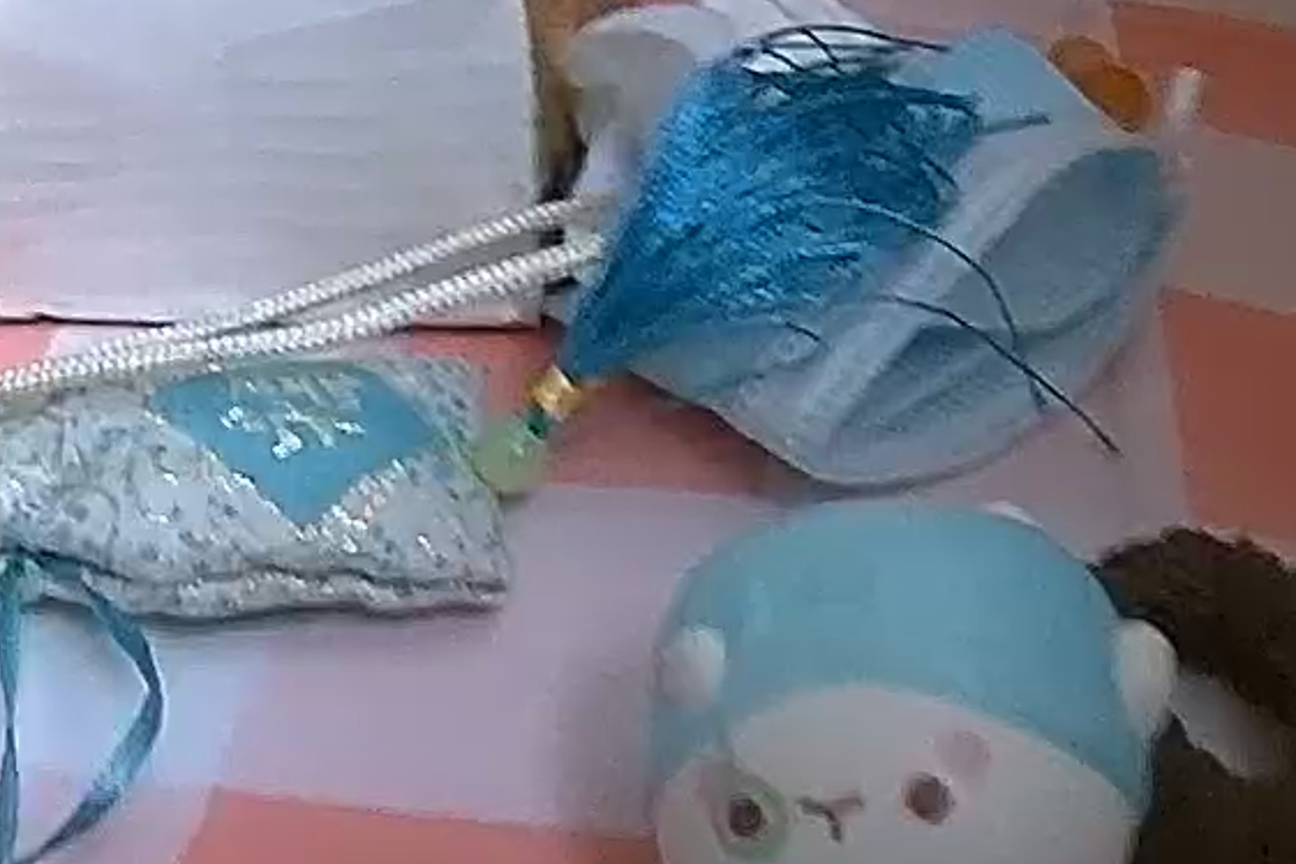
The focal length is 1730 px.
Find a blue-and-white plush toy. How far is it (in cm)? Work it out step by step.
Location: (911, 708)
Endpoints: (653, 744), (1126, 862)
Apparent size = √((1126 − 653)² + (862 − 744)²) = 487 px
Real size ≈ 4.2 cm
Distance = focal length × real size / apparent size = 1730 × 4.2 / 487 = 14.9 cm
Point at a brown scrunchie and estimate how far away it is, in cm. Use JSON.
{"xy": [1283, 844], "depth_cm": 16.7}
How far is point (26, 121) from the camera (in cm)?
22.6
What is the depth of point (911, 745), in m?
0.138
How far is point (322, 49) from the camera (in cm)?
21.5
